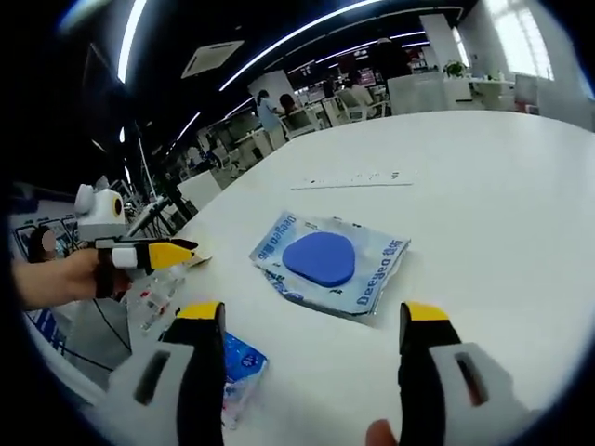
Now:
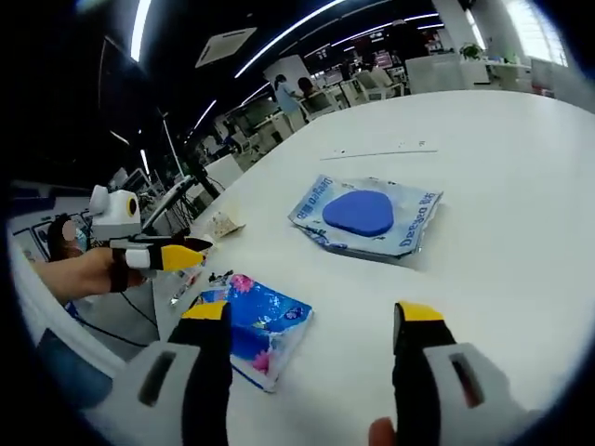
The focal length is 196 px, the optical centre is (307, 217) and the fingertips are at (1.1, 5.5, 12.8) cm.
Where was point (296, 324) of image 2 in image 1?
[250, 374]
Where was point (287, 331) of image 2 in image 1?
[242, 380]
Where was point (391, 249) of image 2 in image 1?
[348, 306]
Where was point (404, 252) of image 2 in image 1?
[360, 311]
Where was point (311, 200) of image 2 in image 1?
[273, 239]
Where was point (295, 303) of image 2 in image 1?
[250, 350]
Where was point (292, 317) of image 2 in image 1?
[248, 364]
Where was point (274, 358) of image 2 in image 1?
[231, 402]
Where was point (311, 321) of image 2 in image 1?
[266, 371]
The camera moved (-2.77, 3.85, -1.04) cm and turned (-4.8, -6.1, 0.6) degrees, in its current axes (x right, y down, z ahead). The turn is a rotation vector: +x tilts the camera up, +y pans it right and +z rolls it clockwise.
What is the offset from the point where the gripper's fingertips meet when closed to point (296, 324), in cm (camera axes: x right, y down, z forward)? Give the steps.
In image 1: (250, 374)
Lens distortion: too large to triangulate
Estimated depth: about 16.8 cm
Right of the camera: about -1.1 cm
Down from the camera: about 10.4 cm
Offset = (right, down, depth) - fingertips = (-1.1, 10.4, 16.8) - (1.1, 5.5, 12.8) = (-2.2, 4.9, 4.0) cm
Between the fingers? no
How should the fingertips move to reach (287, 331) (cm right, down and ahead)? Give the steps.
In image 1: (242, 380)
Lens distortion: too large to triangulate
Estimated depth: about 15.3 cm
Right of the camera: about -1.8 cm
Down from the camera: about 10.2 cm
Offset = (right, down, depth) - fingertips = (-1.8, 10.2, 15.3) - (1.1, 5.5, 12.8) = (-2.9, 4.7, 2.5) cm
Between the fingers? no
